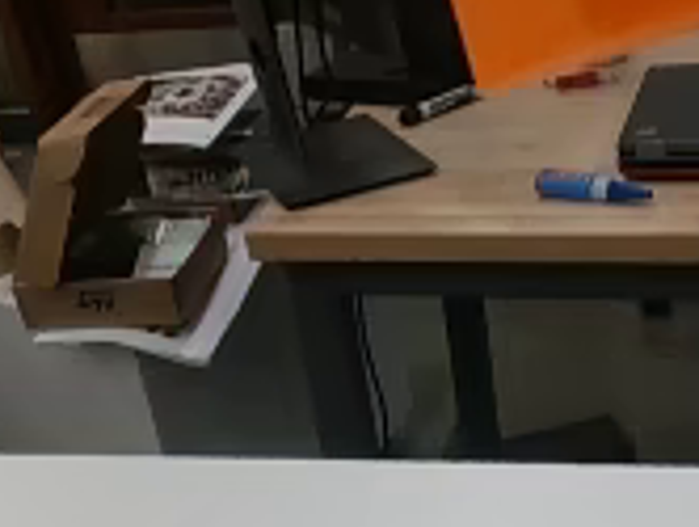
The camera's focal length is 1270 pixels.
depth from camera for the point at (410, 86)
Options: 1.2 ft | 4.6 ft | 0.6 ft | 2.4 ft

4.6 ft

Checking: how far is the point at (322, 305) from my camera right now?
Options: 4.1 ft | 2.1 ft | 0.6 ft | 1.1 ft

4.1 ft

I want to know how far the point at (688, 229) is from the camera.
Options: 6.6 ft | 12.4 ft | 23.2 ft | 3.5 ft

3.5 ft

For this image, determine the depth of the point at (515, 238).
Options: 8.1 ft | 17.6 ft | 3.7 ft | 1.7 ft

3.7 ft

